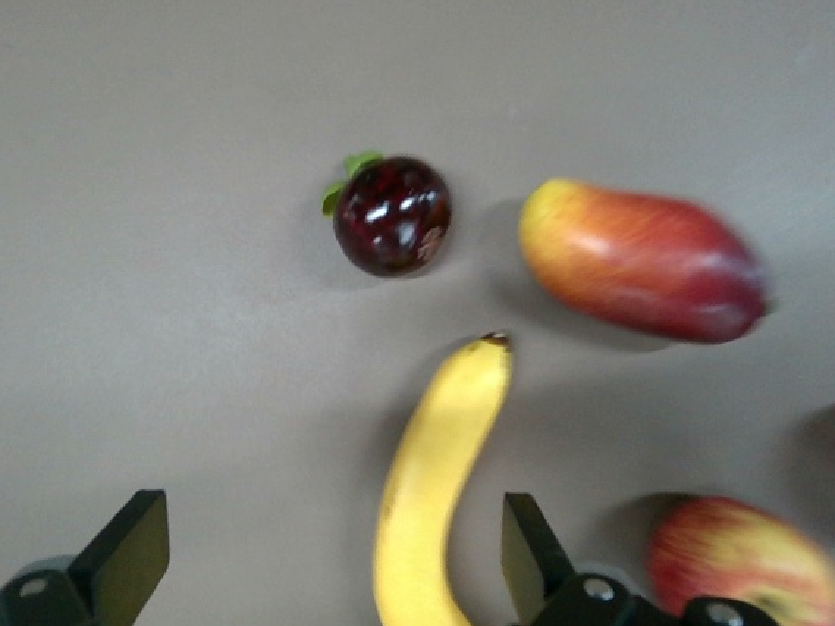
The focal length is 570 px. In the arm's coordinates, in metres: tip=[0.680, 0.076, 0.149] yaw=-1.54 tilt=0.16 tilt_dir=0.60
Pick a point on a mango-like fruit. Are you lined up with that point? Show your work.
Mango-like fruit: pixel (647, 263)
Where the gripper would land: (376, 429)
Offset right in the picture ≈ 0.130 m
Offset up in the picture ≈ 0.083 m
Picture right, in the arm's axes = (cos(yaw), sin(yaw)) = (cos(-1.54), sin(-1.54)) = (0.031, -1.000)
Picture up, in the arm's axes = (-sin(yaw), cos(yaw)) = (1.000, 0.031)
Move = offset right * picture right + offset up * picture up = 0.130 * (0.031, -1.000) + 0.083 * (1.000, 0.031) = (0.087, -0.127) m
Goal = tip + move = (0.680, 0.076) + (0.087, -0.127) = (0.767, -0.051) m
Distance to move = sqrt(0.087^2 + (-0.127)^2) = 0.154 m
Lined up (within 0.02 m)? 0.154 >= 0.02, so no
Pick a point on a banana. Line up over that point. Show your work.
Banana: pixel (451, 422)
Where the gripper would land: (376, 429)
Offset right in the picture ≈ 0.040 m
Offset up in the picture ≈ 0.010 m
Picture right, in the arm's axes = (cos(yaw), sin(yaw)) = (cos(-1.54), sin(-1.54)) = (0.031, -1.000)
Picture up, in the arm's axes = (-sin(yaw), cos(yaw)) = (1.000, 0.031)
Move = offset right * picture right + offset up * picture up = 0.040 * (0.031, -1.000) + 0.010 * (1.000, 0.031) = (0.011, -0.040) m
Goal = tip + move = (0.680, 0.076) + (0.011, -0.040) = (0.691, 0.036) m
Distance to move = sqrt(0.011^2 + (-0.040)^2) = 0.041 m
Lined up before moving (within 0.02 m)? 0.041 >= 0.02, so no
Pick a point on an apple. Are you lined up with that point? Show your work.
Apple: pixel (719, 547)
Where the gripper would land: (376, 429)
Offset right in the picture ≈ 0.157 m
Offset up in the picture ≈ -0.045 m
Picture right, in the arm's axes = (cos(yaw), sin(yaw)) = (cos(-1.54), sin(-1.54)) = (0.031, -1.000)
Picture up, in the arm's axes = (-sin(yaw), cos(yaw)) = (1.000, 0.031)
Move = offset right * picture right + offset up * picture up = 0.157 * (0.031, -1.000) + (-0.045) * (1.000, 0.031) = (-0.040, -0.158) m
Goal = tip + move = (0.680, 0.076) + (-0.040, -0.158) = (0.640, -0.082) m
Distance to move = sqrt((-0.040)^2 + (-0.158)^2) = 0.163 m
Lined up (within 0.02 m)? 0.163 >= 0.02, so no
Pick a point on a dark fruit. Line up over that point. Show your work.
Dark fruit: pixel (392, 206)
Where the gripper would land: (376, 429)
Offset right in the picture ≈ 0.014 m
Offset up in the picture ≈ 0.115 m
Picture right, in the arm's axes = (cos(yaw), sin(yaw)) = (cos(-1.54), sin(-1.54)) = (0.031, -1.000)
Picture up, in the arm's axes = (-sin(yaw), cos(yaw)) = (1.000, 0.031)
Move = offset right * picture right + offset up * picture up = 0.014 * (0.031, -1.000) + 0.115 * (1.000, 0.031) = (0.115, -0.010) m
Goal = tip + move = (0.680, 0.076) + (0.115, -0.010) = (0.795, 0.066) m
Distance to move = sqrt(0.115^2 + (-0.010)^2) = 0.115 m
Lined up before moving (within 0.02 m)? 0.115 >= 0.02, so no
